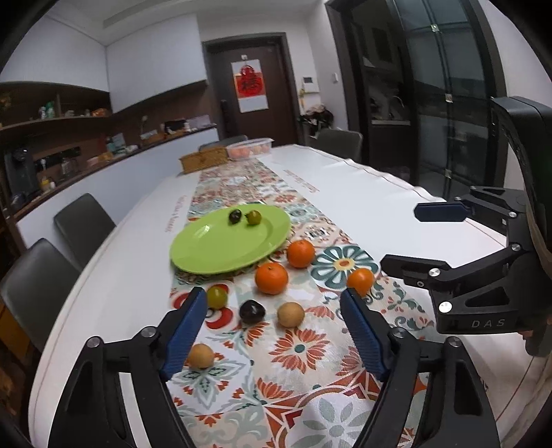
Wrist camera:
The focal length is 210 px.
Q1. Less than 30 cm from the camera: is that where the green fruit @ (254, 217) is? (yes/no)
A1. No

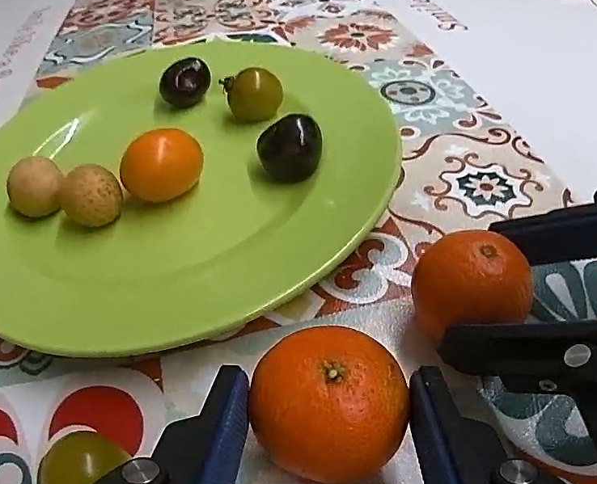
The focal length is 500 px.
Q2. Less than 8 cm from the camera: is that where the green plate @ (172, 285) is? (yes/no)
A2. No

